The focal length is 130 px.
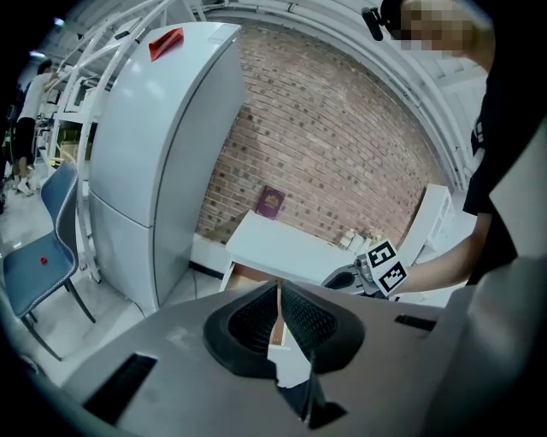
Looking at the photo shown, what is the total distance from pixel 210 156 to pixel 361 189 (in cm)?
120.3

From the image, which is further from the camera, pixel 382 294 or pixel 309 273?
pixel 309 273

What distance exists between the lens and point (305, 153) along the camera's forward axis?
89.0cm

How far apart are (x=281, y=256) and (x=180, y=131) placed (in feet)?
2.065

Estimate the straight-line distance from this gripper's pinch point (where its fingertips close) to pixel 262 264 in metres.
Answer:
0.357

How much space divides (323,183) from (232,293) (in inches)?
40.75

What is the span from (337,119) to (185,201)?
1.214 metres

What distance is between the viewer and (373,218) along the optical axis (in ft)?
3.626

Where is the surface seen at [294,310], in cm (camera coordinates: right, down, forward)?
(1.3, 6.6, 8.2)

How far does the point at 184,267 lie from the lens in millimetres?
907

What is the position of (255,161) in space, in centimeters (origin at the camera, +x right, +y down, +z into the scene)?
(-14.3, -41.3, 88.0)

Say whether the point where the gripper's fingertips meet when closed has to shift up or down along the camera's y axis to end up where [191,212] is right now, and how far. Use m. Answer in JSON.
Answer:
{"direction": "up", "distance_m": 0.096}

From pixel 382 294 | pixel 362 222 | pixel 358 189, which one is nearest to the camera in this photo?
pixel 382 294

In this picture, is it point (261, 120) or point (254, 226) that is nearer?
point (254, 226)

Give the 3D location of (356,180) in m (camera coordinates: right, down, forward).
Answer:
(0.696, -0.330, 0.982)

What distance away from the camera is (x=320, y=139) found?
0.865m

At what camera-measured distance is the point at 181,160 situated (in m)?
0.434

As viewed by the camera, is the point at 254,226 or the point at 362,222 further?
the point at 362,222

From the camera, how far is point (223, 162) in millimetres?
859

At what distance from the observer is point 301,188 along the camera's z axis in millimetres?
966

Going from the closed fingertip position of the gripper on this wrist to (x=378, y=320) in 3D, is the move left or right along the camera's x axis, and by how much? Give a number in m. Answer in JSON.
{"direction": "right", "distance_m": 0.040}

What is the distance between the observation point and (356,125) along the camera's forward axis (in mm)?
840

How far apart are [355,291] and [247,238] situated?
1.466 feet

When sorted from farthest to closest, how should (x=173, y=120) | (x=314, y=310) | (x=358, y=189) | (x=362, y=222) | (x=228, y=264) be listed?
(x=362, y=222), (x=358, y=189), (x=228, y=264), (x=173, y=120), (x=314, y=310)

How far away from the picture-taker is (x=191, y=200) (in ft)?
2.197

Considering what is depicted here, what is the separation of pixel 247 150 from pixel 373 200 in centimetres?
119.4

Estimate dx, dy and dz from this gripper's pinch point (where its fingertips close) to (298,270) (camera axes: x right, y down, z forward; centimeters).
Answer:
(8.4, 15.8, 38.6)
